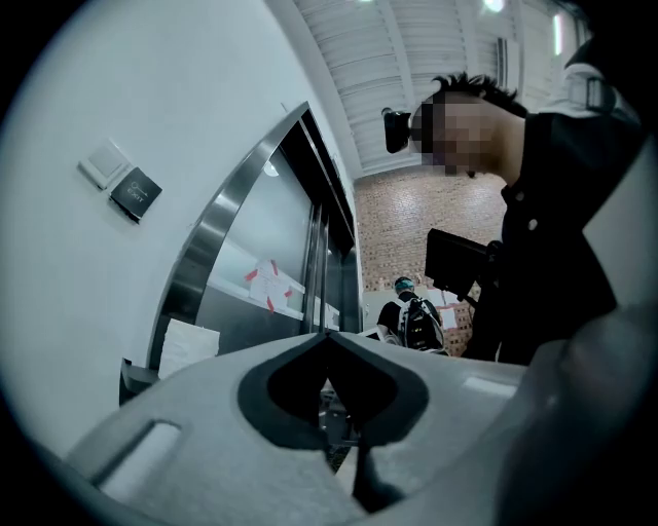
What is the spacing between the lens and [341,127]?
10.402 ft

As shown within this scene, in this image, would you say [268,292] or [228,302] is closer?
[228,302]

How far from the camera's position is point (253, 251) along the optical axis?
0.744 m

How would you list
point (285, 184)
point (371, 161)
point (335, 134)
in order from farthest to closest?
1. point (371, 161)
2. point (335, 134)
3. point (285, 184)

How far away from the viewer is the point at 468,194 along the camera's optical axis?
2.790 m

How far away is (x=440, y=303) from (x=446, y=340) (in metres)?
0.563

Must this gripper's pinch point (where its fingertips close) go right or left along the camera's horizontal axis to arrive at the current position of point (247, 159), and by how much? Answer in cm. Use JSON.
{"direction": "left", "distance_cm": 30.4}

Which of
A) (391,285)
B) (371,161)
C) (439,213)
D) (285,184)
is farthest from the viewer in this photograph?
(371,161)

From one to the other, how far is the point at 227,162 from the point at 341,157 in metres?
4.244

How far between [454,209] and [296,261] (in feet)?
11.672

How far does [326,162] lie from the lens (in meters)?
1.816

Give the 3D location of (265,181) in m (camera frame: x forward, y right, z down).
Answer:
(0.909, -0.419, -0.517)

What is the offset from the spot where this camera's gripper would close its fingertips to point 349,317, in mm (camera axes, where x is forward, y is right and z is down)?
(1840, 243, 706)

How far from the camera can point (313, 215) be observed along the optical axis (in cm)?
157.8

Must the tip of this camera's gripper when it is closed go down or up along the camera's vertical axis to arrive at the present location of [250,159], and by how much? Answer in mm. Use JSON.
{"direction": "up", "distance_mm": 423}

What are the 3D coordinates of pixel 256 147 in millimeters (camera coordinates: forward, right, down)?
(512, -296, -457)

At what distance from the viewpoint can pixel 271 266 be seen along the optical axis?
0.868 meters

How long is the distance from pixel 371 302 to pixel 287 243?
1534 mm

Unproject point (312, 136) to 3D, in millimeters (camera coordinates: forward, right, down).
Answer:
(1516, -207, -1446)

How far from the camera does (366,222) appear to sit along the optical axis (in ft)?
11.150

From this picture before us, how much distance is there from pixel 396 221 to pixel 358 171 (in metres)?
2.224

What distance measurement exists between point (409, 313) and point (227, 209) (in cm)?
132.9

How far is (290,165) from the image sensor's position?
1.257 metres

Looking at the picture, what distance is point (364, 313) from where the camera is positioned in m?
2.048

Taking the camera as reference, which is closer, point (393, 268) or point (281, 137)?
point (281, 137)

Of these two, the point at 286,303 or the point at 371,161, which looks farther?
the point at 371,161

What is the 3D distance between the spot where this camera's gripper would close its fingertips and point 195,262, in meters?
0.351
